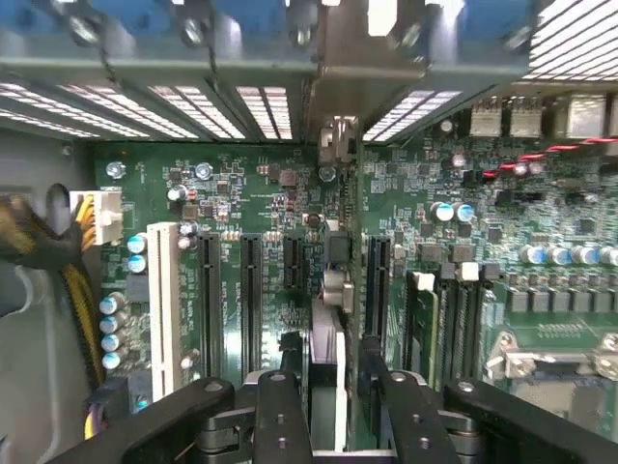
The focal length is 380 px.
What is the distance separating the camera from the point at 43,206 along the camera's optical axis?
0.15m

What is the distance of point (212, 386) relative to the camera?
0.332 ft

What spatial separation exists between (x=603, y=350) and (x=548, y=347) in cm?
2.8

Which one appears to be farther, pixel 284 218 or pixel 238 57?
pixel 284 218

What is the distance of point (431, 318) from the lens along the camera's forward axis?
0.16 meters

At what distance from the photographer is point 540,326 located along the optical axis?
190 millimetres

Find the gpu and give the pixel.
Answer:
(328, 358)

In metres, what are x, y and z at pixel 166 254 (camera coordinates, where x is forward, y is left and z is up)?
(0.172, 0.064, -0.008)

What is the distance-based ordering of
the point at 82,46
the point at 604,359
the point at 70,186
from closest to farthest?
the point at 82,46 → the point at 70,186 → the point at 604,359

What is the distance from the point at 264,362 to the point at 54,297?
0.10 meters

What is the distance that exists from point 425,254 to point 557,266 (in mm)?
69

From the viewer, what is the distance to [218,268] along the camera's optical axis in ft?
0.60

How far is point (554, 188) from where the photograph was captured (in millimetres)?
184

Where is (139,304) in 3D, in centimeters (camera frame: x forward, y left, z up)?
(18.4, 8.2, -3.3)

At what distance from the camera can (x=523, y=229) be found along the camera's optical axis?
0.18 meters

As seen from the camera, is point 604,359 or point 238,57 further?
point 604,359

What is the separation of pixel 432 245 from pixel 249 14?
0.469ft

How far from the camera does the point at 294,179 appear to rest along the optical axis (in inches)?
7.09
